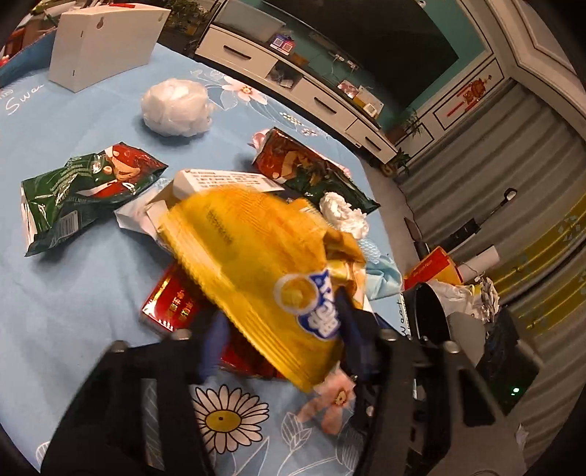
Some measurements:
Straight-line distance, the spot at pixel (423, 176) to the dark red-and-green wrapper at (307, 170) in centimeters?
~272.3 cm
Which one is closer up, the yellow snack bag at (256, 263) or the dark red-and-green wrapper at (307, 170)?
The yellow snack bag
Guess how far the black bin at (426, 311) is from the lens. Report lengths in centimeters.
~44.4 cm
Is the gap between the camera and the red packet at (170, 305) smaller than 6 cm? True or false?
False
